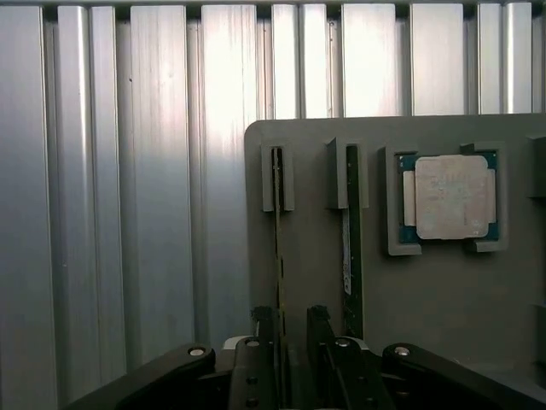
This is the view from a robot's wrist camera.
As seen in the photo, which lies farther from the camera: pixel 542,95 or the slim green circuit-board ram stick located at 278,239?
Pixel 542,95
As seen in the photo, which lies farther from the camera: pixel 266,358 or the table located at 129,213?
The table located at 129,213
As seen in the photo, which lies farther from the camera: pixel 303,48 or pixel 361,392?
Pixel 303,48
As seen in the photo, which lies farther from the camera: pixel 335,163 or pixel 131,162?
Pixel 131,162
Depth reading at pixel 502,172 in cm? Round it.
17 cm
